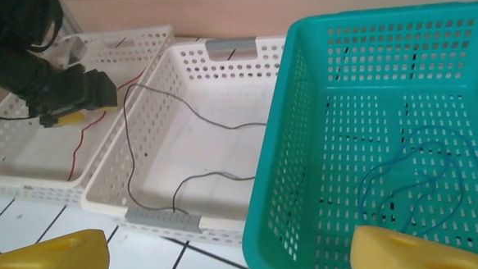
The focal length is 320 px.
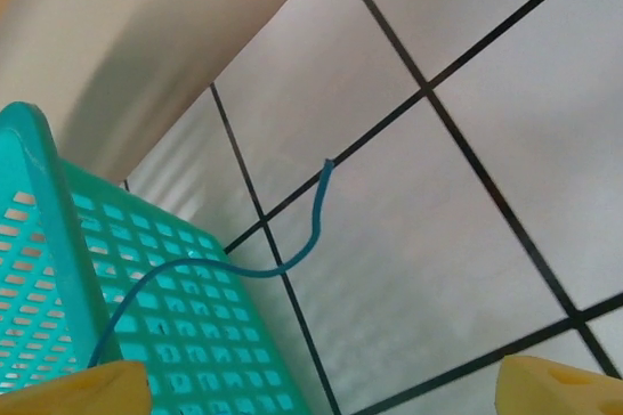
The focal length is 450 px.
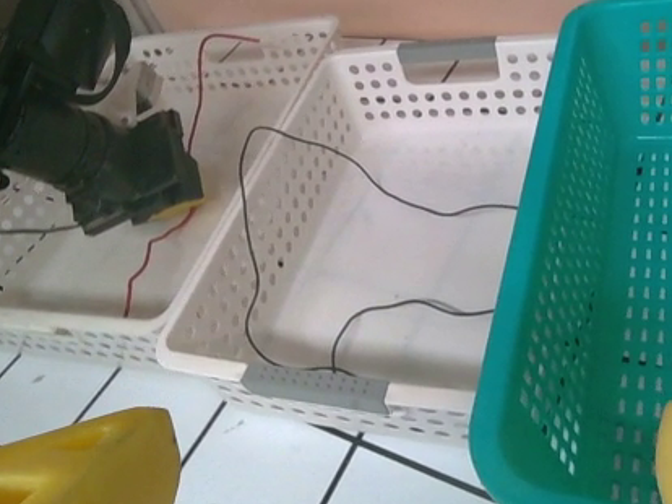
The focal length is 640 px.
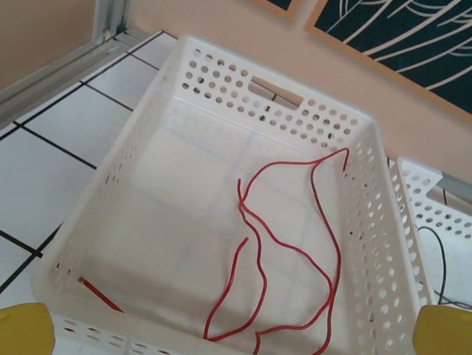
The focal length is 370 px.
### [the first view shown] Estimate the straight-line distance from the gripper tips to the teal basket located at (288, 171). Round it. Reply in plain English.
24 centimeters, roughly.

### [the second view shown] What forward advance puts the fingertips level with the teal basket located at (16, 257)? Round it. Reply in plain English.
It's 11 centimeters.

